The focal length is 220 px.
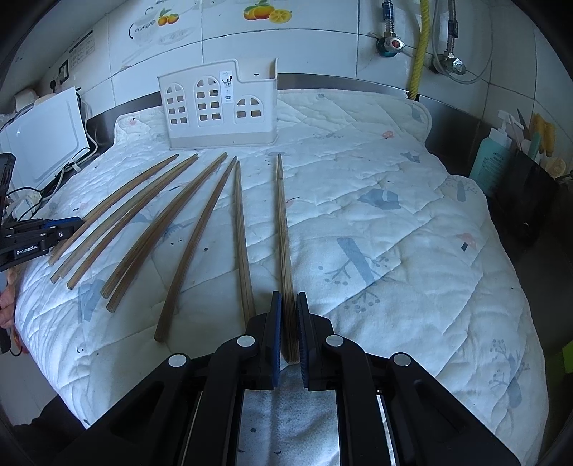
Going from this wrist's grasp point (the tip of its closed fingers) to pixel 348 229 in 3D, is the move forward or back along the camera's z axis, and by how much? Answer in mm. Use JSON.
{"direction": "forward", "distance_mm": 43}

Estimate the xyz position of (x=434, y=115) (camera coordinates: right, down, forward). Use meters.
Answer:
(0.311, -0.268, 0.326)

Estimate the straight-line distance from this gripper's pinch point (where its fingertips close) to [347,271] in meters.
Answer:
0.046

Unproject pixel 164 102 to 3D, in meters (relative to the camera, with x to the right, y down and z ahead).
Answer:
(-0.201, -0.235, 0.269)

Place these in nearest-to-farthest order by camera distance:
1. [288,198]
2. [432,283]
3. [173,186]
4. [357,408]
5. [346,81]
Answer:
1. [357,408]
2. [432,283]
3. [288,198]
4. [173,186]
5. [346,81]

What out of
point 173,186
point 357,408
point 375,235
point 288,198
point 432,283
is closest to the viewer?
point 357,408

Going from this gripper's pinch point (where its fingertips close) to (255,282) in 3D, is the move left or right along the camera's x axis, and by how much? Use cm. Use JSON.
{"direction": "left", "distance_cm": 2.1}

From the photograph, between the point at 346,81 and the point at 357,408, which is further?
the point at 346,81

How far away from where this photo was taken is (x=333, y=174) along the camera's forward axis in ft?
0.798

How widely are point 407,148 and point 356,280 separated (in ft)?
1.117

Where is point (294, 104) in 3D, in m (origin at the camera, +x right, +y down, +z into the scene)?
(0.017, -0.276, 0.375)

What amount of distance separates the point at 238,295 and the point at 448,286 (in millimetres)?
150

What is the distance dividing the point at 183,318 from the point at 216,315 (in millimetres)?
22

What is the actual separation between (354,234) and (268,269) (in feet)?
0.243

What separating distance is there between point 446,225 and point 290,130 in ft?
1.027

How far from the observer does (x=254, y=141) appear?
31.2cm

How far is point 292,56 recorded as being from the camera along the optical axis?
0.327 m

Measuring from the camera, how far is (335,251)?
15.5 cm

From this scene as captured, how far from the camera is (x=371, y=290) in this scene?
0.431ft

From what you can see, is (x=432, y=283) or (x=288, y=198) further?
(x=288, y=198)

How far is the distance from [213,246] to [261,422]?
0.124 meters

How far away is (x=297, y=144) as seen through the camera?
319 millimetres

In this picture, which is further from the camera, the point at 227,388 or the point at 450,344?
the point at 450,344

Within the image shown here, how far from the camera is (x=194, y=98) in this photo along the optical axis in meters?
0.261

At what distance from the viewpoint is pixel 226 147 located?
31.0 cm

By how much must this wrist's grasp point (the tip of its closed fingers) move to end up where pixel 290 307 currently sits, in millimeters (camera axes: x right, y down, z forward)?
(2, 0, -8)

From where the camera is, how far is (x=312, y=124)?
1.282ft
